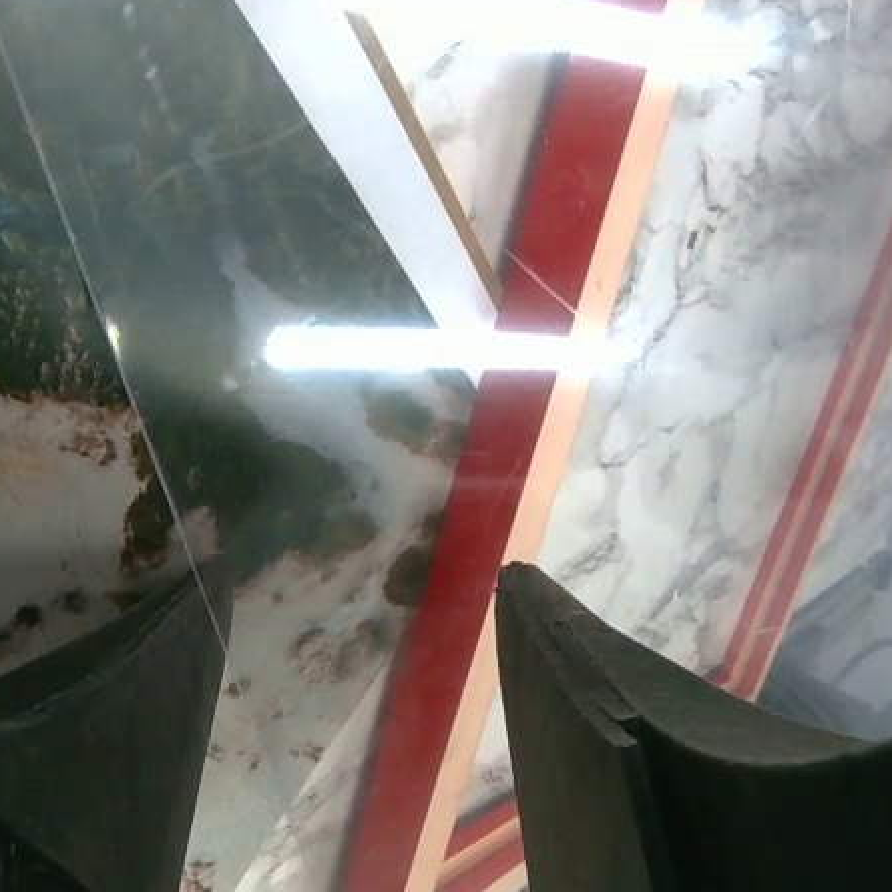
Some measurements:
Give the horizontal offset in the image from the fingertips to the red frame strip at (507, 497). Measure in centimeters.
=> 3.1 cm to the right
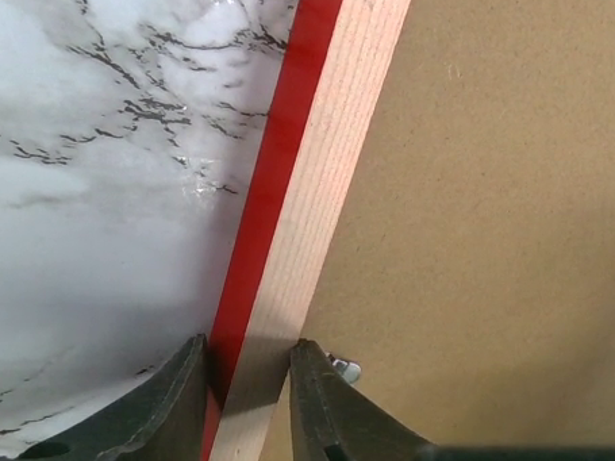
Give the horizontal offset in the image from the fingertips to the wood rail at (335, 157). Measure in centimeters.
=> 2.0 cm to the right
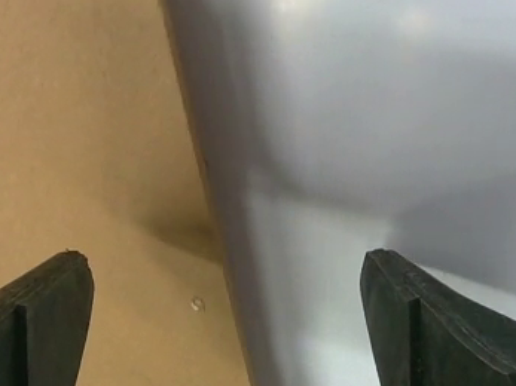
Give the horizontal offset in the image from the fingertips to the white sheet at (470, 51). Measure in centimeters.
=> 5.3 cm to the right
